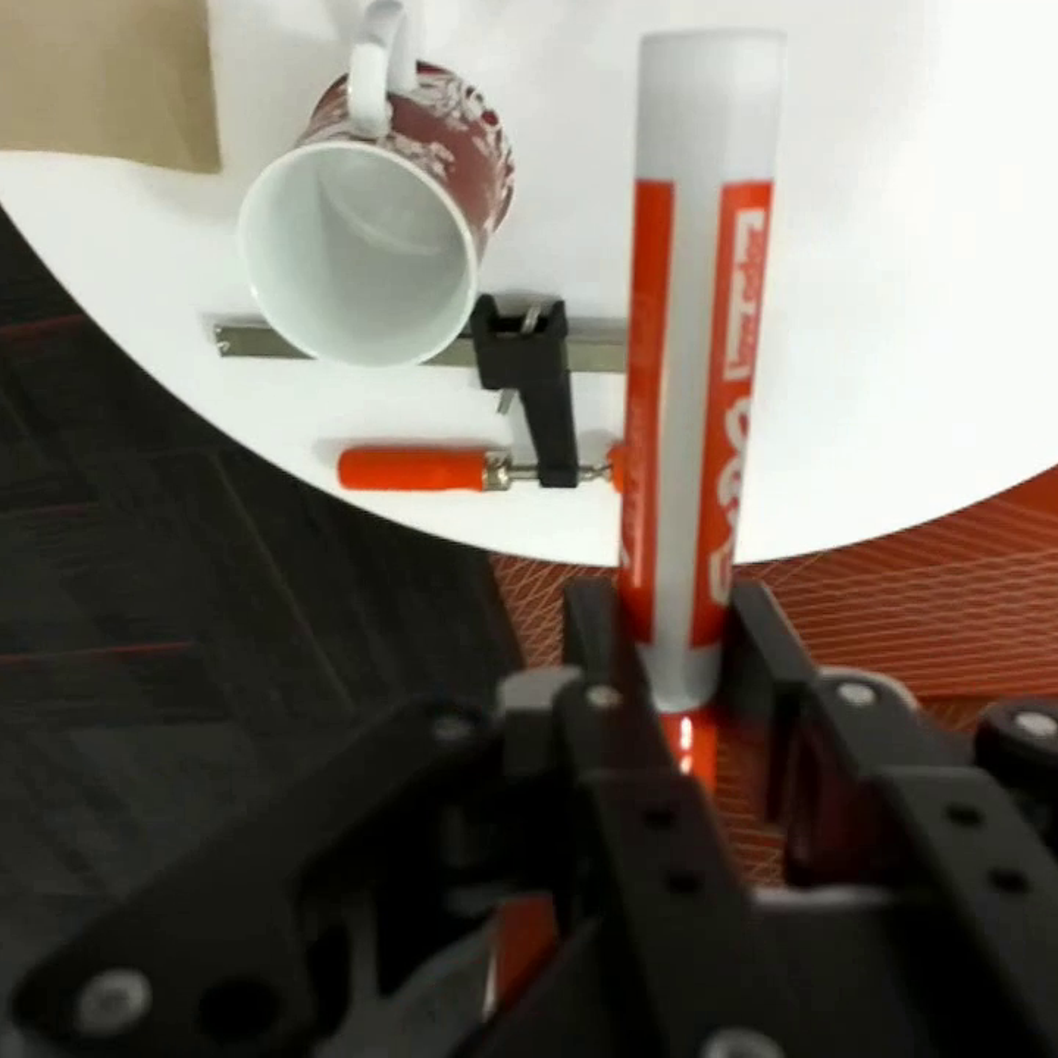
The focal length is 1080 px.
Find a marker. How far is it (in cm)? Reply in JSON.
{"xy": [703, 382], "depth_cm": 13.8}
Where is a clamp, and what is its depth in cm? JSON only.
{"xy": [531, 362], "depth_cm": 49.2}
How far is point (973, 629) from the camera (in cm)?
86.9
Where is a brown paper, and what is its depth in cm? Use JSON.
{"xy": [93, 81], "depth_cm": 46.3}
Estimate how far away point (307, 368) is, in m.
0.545
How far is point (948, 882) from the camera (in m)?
0.088
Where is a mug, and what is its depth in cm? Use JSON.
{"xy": [362, 257], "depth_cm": 46.0}
